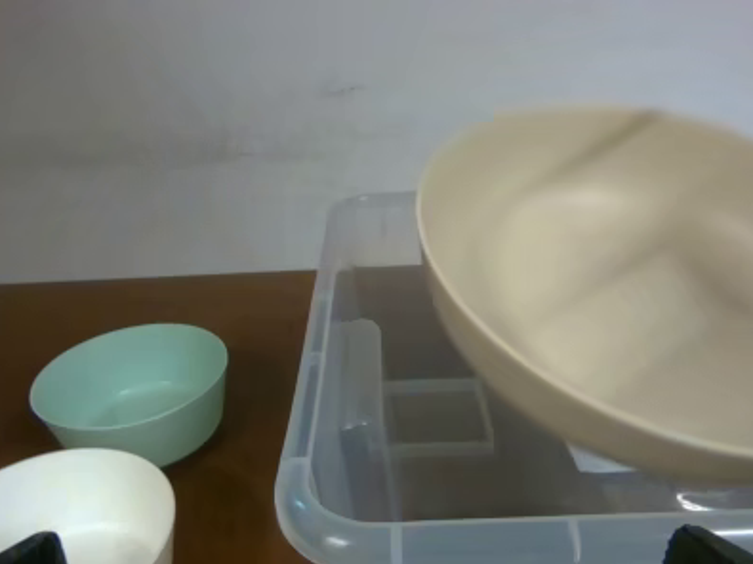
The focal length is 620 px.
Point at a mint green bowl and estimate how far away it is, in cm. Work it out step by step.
Pixel: (128, 393)
Edges: (43, 369), (222, 405)
Apparent size = sqrt((222 - 43)^2 + (405 - 369)^2) = 183 px
Real size ≈ 11.7 cm
Distance from the camera = focal length * real size / apparent size = 620 * 11.7 / 183 = 39.6 cm
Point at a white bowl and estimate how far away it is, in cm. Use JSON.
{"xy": [86, 494], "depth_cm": 31.5}
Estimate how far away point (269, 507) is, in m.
0.344
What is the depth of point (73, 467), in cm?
31.3
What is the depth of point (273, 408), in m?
0.425
